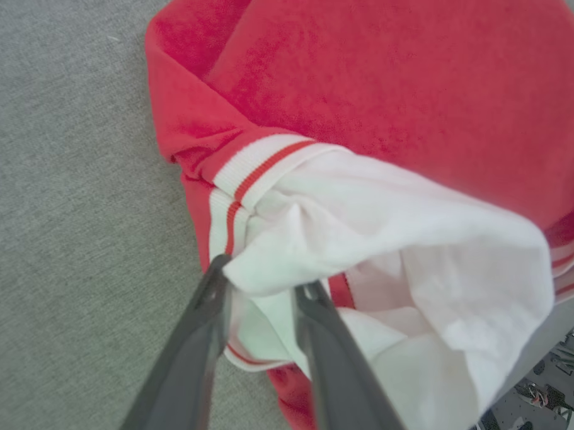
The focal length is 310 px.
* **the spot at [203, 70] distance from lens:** 5.1in
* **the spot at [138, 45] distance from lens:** 5.2in
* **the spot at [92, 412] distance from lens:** 4.9in
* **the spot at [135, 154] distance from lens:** 5.1in
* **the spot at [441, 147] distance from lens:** 6.0in
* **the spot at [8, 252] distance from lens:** 4.6in
